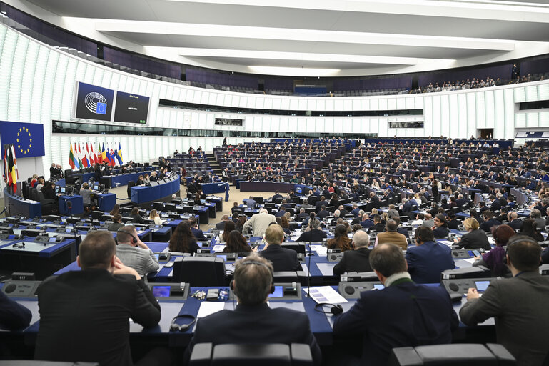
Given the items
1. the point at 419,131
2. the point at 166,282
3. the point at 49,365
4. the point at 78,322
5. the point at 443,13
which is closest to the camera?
the point at 49,365

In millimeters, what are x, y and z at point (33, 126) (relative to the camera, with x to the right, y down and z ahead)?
(-11396, -2647, 16281)

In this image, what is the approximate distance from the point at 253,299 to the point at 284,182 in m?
18.9

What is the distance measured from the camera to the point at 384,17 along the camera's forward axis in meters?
19.6

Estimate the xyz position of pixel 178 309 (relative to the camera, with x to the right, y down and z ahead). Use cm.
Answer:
(-77, 101, 276)

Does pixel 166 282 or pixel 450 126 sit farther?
pixel 450 126

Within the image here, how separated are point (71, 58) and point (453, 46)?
25.6 meters

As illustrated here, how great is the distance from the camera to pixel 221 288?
3.09m

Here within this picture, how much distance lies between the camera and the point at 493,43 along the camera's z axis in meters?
26.3

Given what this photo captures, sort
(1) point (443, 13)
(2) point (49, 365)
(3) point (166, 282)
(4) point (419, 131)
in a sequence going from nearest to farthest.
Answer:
(2) point (49, 365) < (3) point (166, 282) < (1) point (443, 13) < (4) point (419, 131)

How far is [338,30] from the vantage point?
22281 millimetres

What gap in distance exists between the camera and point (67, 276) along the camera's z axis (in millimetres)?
2055

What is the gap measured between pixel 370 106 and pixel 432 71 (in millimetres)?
6585

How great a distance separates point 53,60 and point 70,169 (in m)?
5.87

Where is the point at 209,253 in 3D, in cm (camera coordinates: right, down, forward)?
(-86, 93, 457)

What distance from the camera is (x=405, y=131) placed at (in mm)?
34469

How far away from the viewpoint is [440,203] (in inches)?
500

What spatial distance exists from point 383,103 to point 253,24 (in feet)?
60.6

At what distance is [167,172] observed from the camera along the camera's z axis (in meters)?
21.2

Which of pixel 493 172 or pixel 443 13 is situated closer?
pixel 493 172

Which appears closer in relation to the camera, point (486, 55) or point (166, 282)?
point (166, 282)

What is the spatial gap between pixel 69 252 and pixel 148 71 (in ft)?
88.6

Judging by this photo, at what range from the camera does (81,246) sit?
217cm
